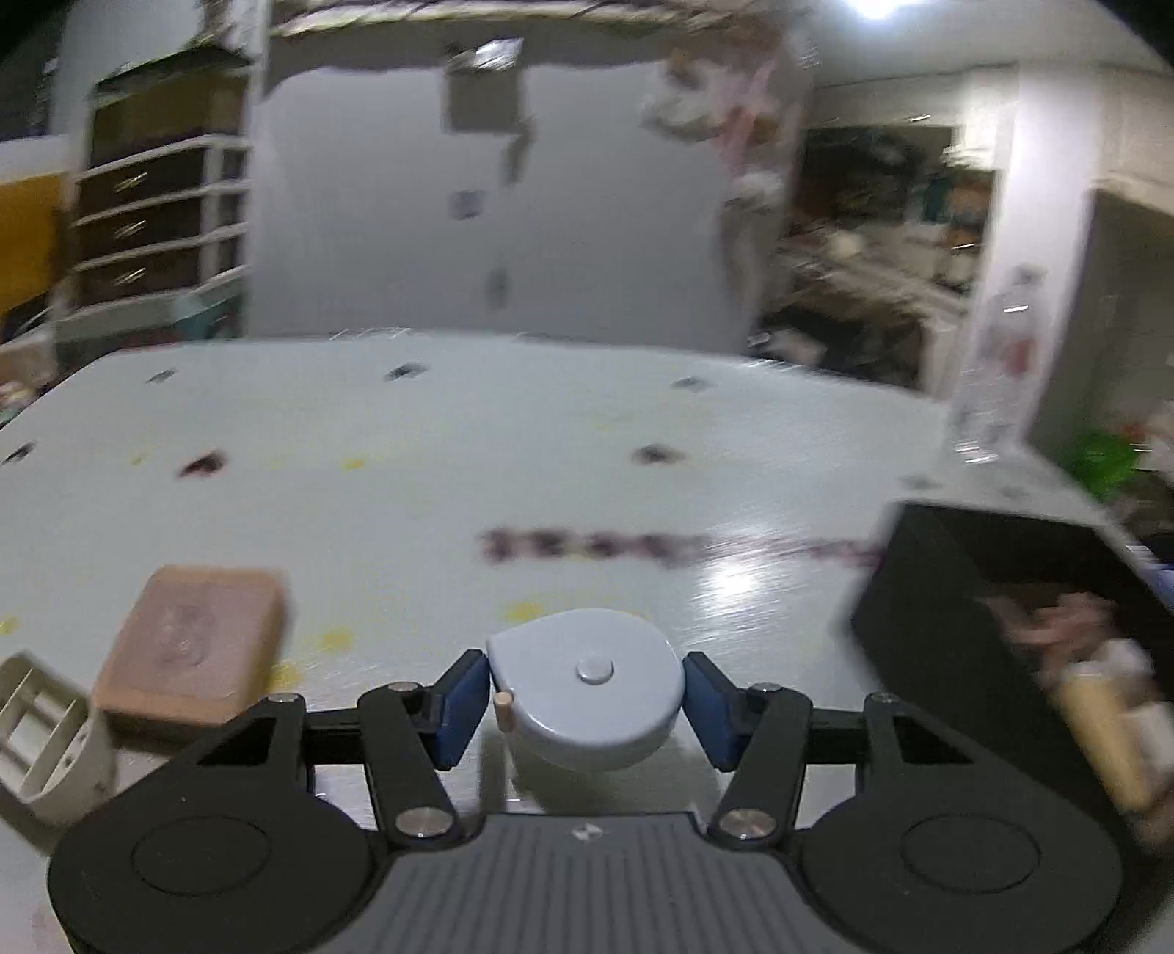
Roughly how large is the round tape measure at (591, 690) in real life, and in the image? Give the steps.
Physical size ≈ 4.4 cm
Endpoints: (512, 706), (684, 672)
Size in pixels = sqrt((684 - 512)^2 + (706 - 672)^2) = 175 px
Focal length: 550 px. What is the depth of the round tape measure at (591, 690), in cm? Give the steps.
Depth = focal length * physical size / size in pixels = 550 * 4.4 / 175 = 13.8 cm
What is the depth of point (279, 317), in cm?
94.8
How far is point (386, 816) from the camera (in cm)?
6.1
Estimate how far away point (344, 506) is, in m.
0.26
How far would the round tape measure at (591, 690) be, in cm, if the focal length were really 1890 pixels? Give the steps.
Depth = focal length * physical size / size in pixels = 1890 * 4.4 / 175 = 47.5 cm
